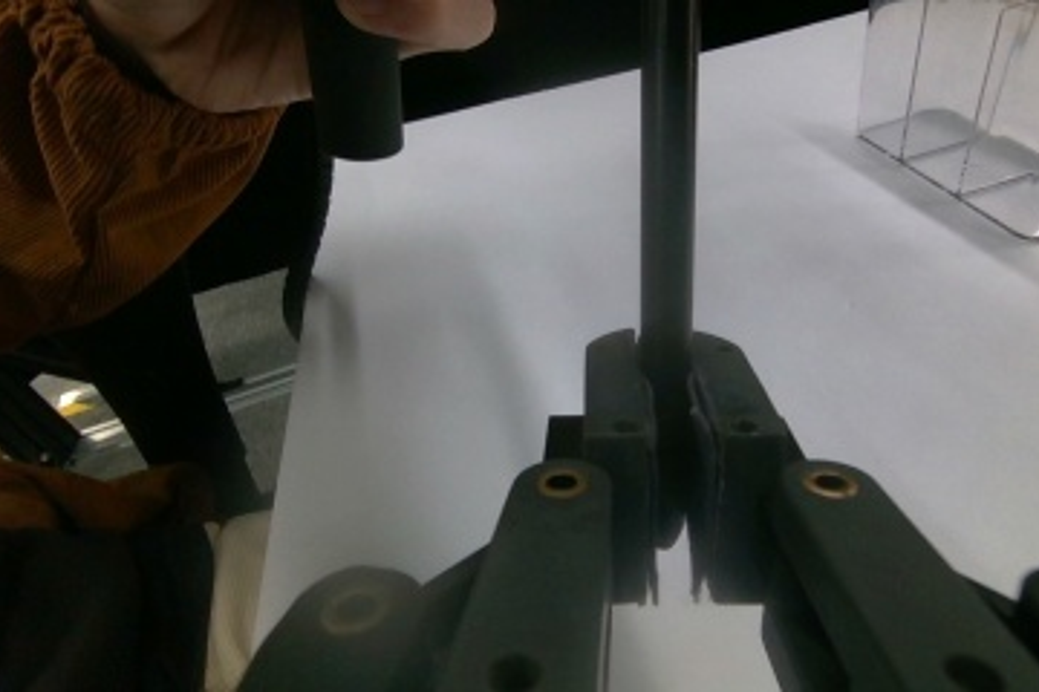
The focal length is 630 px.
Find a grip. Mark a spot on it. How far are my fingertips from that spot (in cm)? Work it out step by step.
Where the fingertips would meet: pixel (651, 381), depth ≈ 11.2 cm
Grip: pixel (350, 53), depth ≈ 15.7 cm
Forward = object depth - fingertip depth = 15.7 - 11.2 = 4.5 cm
Right of the fingertips ≈ -7.2 cm
Down from the fingertips ≈ -8.0 cm
Distance = √(forward² + right² + down²) = √(4.5² + (-7.2)² + (-8.0)²) = 11.7 cm
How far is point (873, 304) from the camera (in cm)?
24.0
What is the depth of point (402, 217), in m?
0.354
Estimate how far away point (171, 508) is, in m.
0.395
